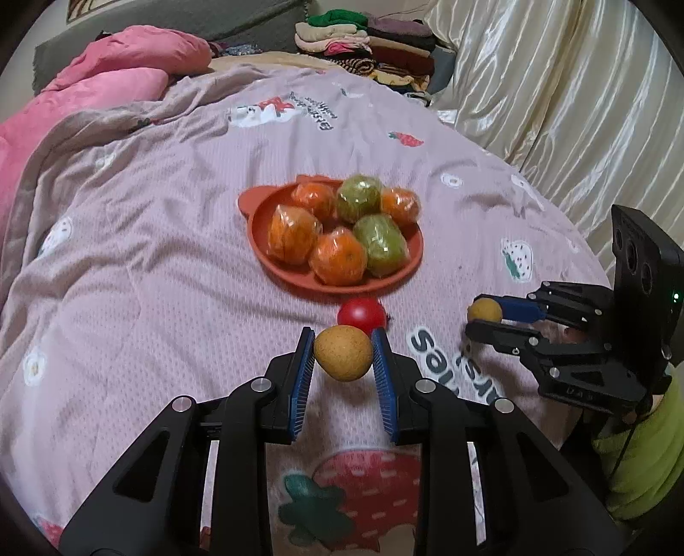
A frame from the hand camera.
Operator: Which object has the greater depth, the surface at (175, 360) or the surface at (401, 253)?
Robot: the surface at (401, 253)
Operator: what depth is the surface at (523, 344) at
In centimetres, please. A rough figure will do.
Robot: around 13 centimetres
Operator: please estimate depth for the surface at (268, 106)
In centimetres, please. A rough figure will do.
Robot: around 41 centimetres
